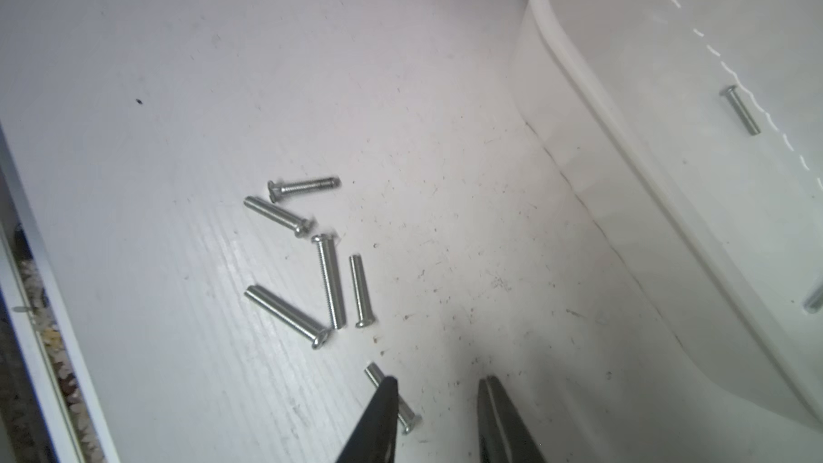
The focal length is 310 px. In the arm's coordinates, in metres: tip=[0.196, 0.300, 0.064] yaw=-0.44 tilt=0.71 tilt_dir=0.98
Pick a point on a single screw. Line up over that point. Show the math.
Single screw: pixel (406, 415)
Where the gripper would land: (423, 357)
Gap right in the image ~ -0.008 m
Gap up in the image ~ -0.024 m
Image right, in the arm's axes = (cos(yaw), sin(yaw)) = (cos(-0.44), sin(-0.44)) = (0.905, -0.426)
Image up, in the arm's axes = (-sin(yaw), cos(yaw)) = (0.426, 0.905)
Move = gap right * image right + gap up * image up = -0.008 * (0.905, -0.426) + (-0.024) * (0.426, 0.905) = (-0.017, -0.018) m
Goal = tip + move = (0.196, 0.300) + (-0.017, -0.018) = (0.179, 0.282) m
Distance to move = sqrt((-0.017)**2 + (-0.018)**2) = 0.025 m
Lined up before the move (within 0.02 m)? 0.025 >= 0.02, so no
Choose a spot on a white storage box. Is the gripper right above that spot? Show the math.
White storage box: pixel (589, 88)
Where the gripper would land: (423, 357)
Gap right in the image ~ 0.053 m
Gap up in the image ~ 0.096 m
Image right, in the arm's axes = (cos(yaw), sin(yaw)) = (cos(-0.44), sin(-0.44)) = (0.905, -0.426)
Image up, in the arm's axes = (-sin(yaw), cos(yaw)) = (0.426, 0.905)
Move = gap right * image right + gap up * image up = 0.053 * (0.905, -0.426) + 0.096 * (0.426, 0.905) = (0.089, 0.064) m
Goal = tip + move = (0.196, 0.300) + (0.089, 0.064) = (0.285, 0.364) m
Distance to move = sqrt(0.089**2 + 0.064**2) = 0.110 m
Lined up (within 0.02 m)? 0.110 >= 0.02, so no
